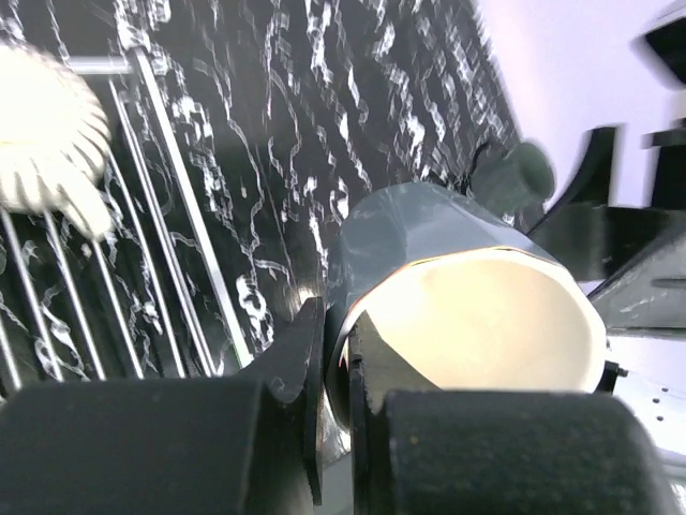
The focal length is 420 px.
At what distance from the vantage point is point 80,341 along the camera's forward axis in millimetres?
333

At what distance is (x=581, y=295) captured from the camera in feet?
0.402

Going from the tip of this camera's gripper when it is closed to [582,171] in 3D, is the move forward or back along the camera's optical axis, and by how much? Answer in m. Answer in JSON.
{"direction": "forward", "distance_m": 0.118}

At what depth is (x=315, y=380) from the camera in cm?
9.3

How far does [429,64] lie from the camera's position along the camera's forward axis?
25.61 inches

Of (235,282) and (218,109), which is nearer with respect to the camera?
(235,282)

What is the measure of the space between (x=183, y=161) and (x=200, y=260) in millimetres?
100

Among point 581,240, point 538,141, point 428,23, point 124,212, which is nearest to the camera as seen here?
point 581,240

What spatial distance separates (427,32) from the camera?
0.668 meters

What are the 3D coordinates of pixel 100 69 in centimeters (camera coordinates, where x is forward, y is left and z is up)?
(38.6, 22.8, 17.9)

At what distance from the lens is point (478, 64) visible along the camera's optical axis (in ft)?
2.383

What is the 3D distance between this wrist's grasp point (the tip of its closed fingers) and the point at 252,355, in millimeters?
279

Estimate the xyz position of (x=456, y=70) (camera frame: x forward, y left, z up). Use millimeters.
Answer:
(687, -185, 316)

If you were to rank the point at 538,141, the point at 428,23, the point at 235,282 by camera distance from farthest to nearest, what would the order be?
the point at 538,141 → the point at 428,23 → the point at 235,282

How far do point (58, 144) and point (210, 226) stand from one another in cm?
17.1

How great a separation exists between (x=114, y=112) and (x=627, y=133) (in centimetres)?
71.3

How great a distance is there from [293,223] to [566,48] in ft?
1.908

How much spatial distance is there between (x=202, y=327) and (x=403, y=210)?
0.289 meters

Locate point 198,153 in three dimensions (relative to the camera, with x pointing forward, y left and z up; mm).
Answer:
(419, 147, 108)

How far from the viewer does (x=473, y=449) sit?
0.108ft

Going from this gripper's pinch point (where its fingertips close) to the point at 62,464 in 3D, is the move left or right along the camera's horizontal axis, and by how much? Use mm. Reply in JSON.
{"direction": "left", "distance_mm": 19}

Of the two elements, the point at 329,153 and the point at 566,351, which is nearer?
the point at 566,351

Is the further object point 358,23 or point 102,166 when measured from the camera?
point 358,23

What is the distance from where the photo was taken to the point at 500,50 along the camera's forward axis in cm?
77.2

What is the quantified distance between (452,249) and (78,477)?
0.100m

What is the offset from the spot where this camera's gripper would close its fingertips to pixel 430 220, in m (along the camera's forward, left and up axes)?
(-0.011, -0.030, 0.033)

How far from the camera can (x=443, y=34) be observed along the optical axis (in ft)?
2.263
